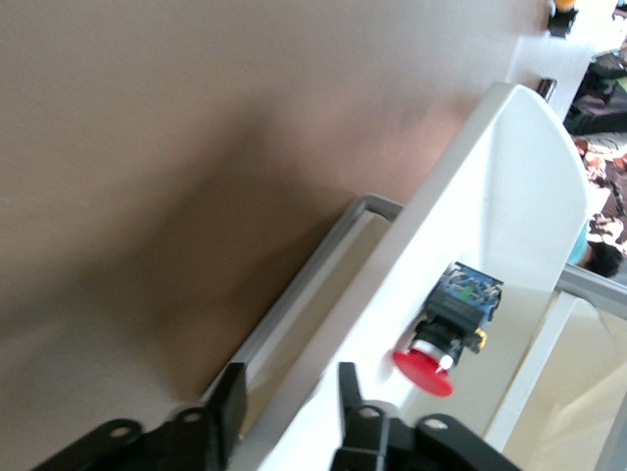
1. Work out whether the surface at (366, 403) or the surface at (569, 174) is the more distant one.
the surface at (569, 174)
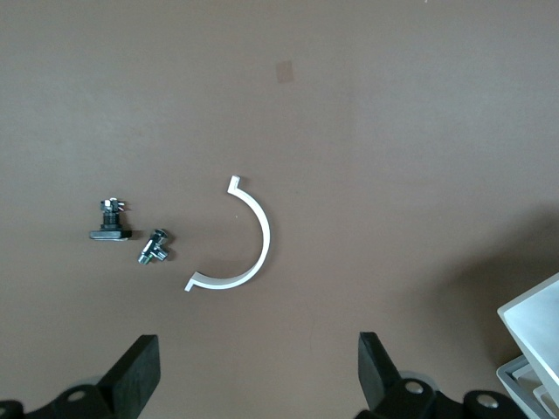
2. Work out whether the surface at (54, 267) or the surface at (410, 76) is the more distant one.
the surface at (54, 267)
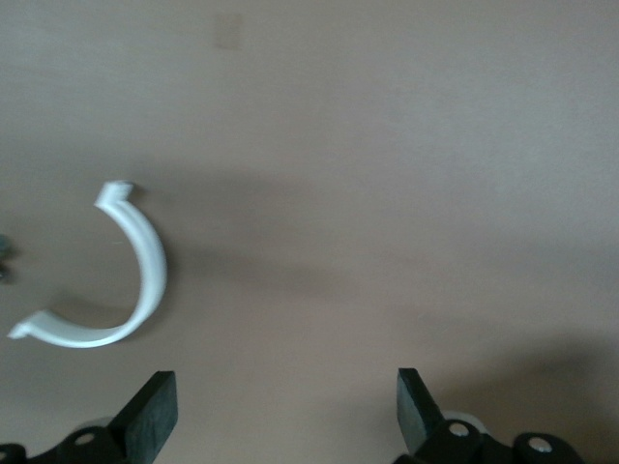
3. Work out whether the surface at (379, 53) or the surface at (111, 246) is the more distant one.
the surface at (111, 246)
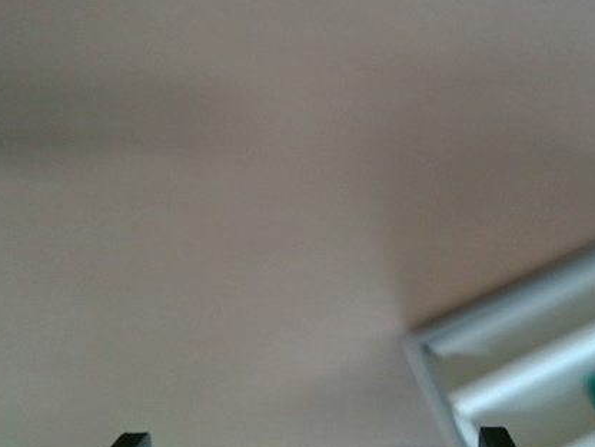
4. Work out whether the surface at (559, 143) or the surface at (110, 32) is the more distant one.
the surface at (559, 143)
